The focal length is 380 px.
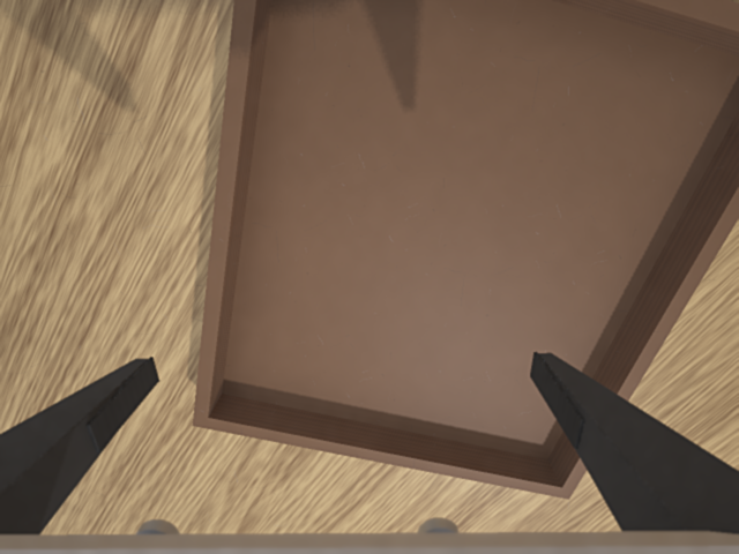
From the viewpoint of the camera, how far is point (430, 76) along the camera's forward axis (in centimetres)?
16.5

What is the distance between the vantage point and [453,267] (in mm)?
196

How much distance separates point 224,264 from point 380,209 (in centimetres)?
7.8

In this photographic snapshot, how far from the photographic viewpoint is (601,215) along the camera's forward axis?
0.609 feet

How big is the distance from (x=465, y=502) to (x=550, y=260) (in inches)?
6.99

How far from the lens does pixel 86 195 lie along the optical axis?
7.40 inches

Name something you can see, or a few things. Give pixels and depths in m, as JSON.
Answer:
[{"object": "tray", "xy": [458, 218], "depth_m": 0.187}]

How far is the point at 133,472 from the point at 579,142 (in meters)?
0.327

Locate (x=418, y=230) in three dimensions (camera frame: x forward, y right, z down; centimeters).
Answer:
(18.9, 2.4, -2.3)

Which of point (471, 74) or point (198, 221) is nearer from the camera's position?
point (471, 74)

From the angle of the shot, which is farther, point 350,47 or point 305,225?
point 305,225

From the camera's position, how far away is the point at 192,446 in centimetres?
24.5

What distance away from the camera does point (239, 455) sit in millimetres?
247

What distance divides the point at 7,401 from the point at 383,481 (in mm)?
240

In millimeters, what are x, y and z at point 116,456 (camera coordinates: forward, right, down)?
(249, -165, 117)

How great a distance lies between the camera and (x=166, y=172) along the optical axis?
0.184 meters

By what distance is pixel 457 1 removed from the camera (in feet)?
0.509
